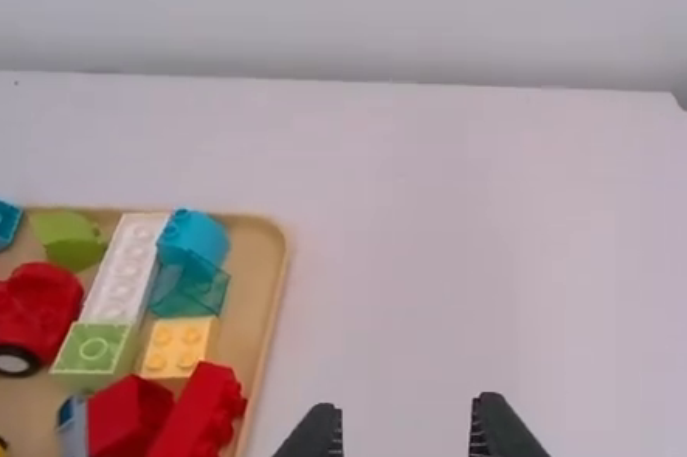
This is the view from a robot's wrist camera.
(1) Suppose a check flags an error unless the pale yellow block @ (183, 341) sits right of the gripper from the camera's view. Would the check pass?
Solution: no
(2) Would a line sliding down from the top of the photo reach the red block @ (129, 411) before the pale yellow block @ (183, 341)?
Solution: no
